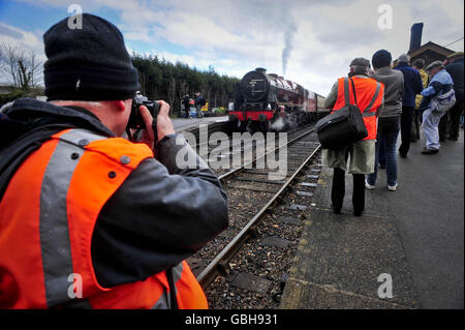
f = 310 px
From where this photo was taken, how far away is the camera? approximately 91.8 centimetres
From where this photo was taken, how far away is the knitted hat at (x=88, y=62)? approximately 77.3 centimetres
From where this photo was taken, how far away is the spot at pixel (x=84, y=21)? approximately 78.9 centimetres
